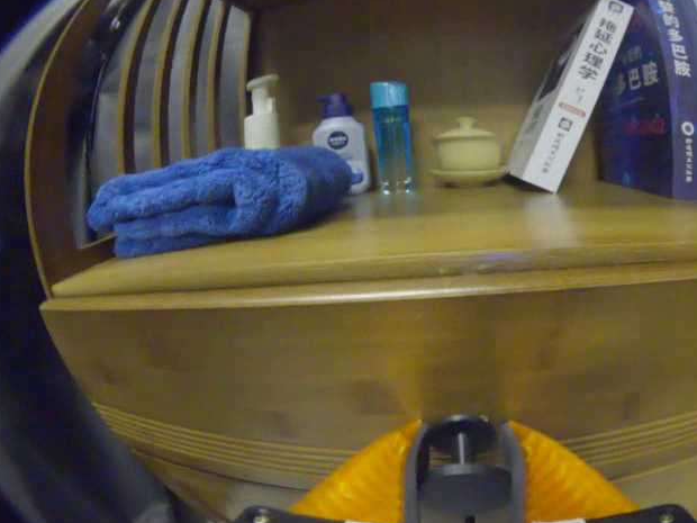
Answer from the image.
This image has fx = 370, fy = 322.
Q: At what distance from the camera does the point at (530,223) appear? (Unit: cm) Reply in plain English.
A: The point at (530,223) sits 15.9 centimetres from the camera.
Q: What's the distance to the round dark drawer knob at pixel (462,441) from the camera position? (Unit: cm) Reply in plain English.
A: From the viewpoint of this photo, the round dark drawer knob at pixel (462,441) is 11.8 centimetres away.
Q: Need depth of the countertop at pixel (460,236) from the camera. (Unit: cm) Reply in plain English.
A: Measured from the camera, the countertop at pixel (460,236) is 14.6 centimetres away.
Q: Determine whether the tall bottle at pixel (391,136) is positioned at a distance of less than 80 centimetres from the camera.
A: Yes
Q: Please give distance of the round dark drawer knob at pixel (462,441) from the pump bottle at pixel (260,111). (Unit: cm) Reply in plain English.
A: Measured in 3D, the distance from the round dark drawer knob at pixel (462,441) to the pump bottle at pixel (260,111) is 44.1 centimetres.
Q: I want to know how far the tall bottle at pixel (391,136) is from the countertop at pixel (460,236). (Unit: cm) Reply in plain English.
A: The real-world distance between the tall bottle at pixel (391,136) and the countertop at pixel (460,236) is approximately 27.2 centimetres.
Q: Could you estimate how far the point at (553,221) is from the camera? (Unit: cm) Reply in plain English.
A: In this image, the depth of the point at (553,221) is roughly 15.8 centimetres.
